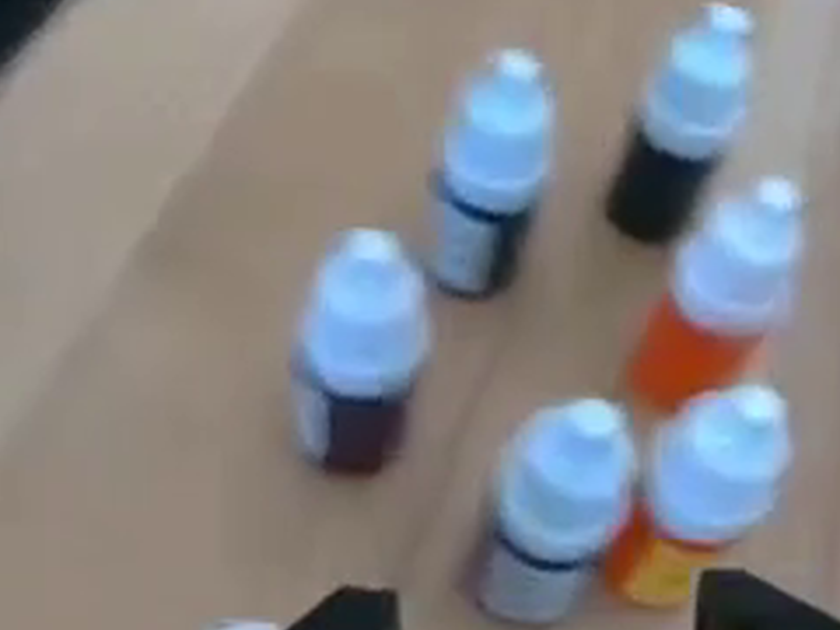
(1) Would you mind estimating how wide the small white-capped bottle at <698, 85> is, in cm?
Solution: 1.8 cm
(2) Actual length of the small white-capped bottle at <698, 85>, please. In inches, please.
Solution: 1.9 in
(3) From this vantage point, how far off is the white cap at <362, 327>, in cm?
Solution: 16.0 cm
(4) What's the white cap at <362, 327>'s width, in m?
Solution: 0.017 m
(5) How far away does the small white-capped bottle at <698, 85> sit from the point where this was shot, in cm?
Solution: 19.4 cm
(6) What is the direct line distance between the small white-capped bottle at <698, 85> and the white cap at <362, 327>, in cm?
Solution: 7.9 cm
